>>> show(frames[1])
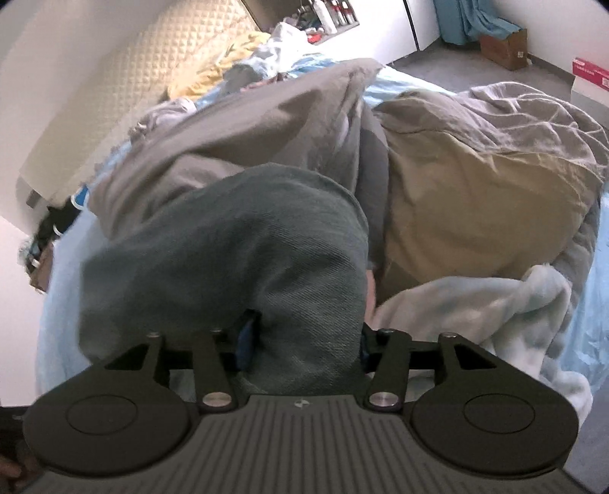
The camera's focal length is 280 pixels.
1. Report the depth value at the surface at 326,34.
Around 105.1 centimetres
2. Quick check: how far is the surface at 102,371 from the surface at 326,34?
Around 147.7 centimetres
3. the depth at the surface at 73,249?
Around 95.4 centimetres
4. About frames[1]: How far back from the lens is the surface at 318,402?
Around 5.9 centimetres
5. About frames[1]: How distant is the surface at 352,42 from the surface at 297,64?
Around 66.5 centimetres
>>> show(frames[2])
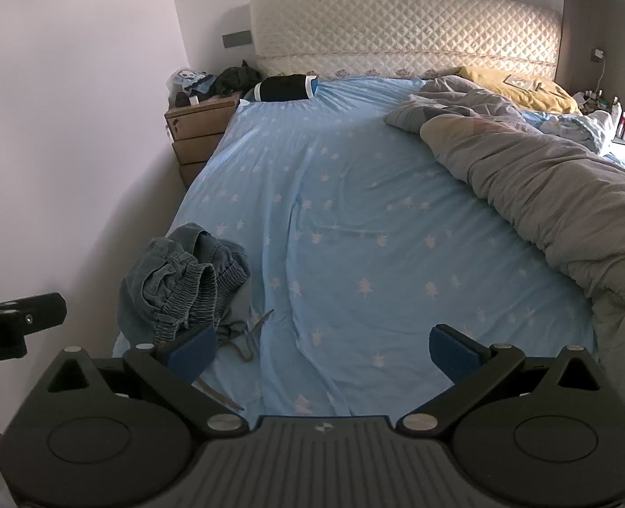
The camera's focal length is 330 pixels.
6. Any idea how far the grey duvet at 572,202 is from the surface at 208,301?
Around 72.4 centimetres
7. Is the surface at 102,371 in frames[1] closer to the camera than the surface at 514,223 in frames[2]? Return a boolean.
True
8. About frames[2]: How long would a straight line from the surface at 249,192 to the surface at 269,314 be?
Around 42.3 centimetres
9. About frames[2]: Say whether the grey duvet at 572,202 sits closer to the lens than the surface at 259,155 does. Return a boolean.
True
